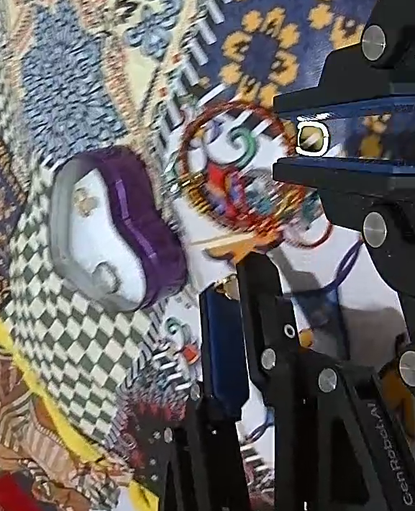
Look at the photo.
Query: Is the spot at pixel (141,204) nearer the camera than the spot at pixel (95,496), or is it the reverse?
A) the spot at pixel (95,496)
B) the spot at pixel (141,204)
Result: B) the spot at pixel (141,204)
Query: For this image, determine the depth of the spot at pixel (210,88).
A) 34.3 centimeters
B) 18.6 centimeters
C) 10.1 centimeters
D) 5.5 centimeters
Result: B) 18.6 centimeters
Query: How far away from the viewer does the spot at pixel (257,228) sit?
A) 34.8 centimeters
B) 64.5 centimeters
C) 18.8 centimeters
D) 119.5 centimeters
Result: C) 18.8 centimeters
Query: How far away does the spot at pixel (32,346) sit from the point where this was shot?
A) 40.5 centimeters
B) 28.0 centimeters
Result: A) 40.5 centimeters
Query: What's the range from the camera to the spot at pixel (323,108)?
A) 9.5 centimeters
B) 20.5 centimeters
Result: A) 9.5 centimeters
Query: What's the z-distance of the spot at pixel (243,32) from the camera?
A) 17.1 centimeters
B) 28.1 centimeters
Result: A) 17.1 centimeters
